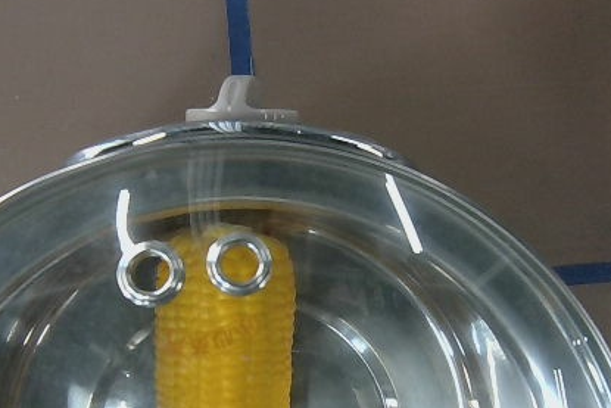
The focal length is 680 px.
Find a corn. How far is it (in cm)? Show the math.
Location: (223, 346)
Opposite edges: (156, 367), (290, 370)
Span in the image = sqrt((290 - 156)^2 + (370 - 367)^2) = 134 px
Real span ≈ 4.8 cm
Distance from the camera = focal length * real span / span in the image = 680 * 4.8 / 134 = 24.4 cm
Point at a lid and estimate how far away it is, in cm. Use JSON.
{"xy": [217, 304], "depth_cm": 23.1}
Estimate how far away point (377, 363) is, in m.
0.292
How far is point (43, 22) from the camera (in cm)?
30.2
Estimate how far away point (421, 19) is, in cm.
31.3
